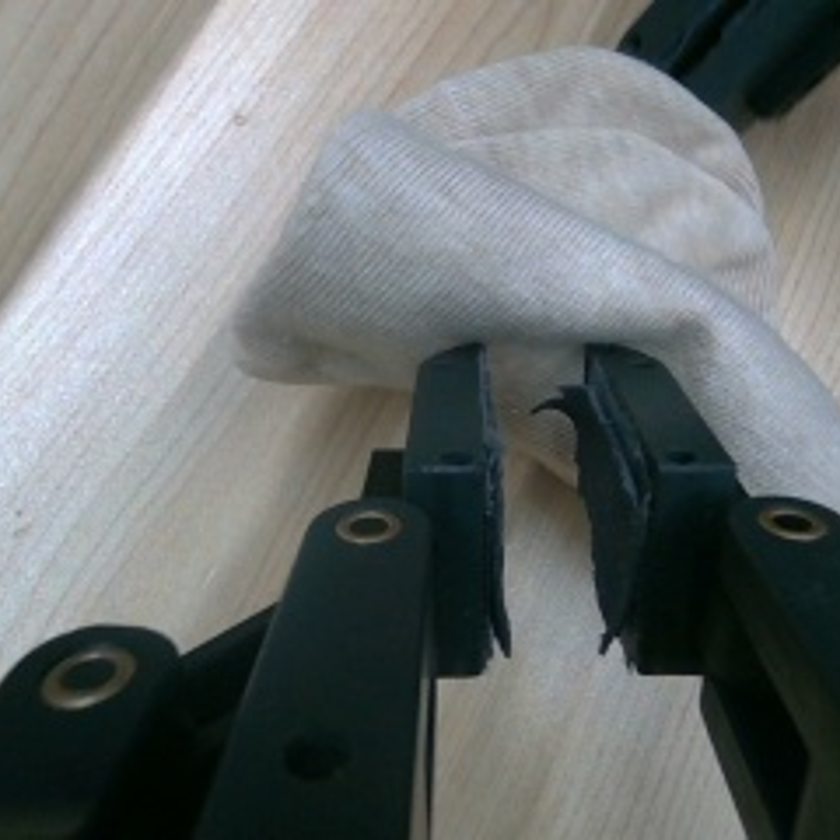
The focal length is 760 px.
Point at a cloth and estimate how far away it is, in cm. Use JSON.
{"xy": [526, 218], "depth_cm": 9.1}
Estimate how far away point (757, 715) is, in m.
0.071
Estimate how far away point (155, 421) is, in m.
0.129
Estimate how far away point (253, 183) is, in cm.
14.1
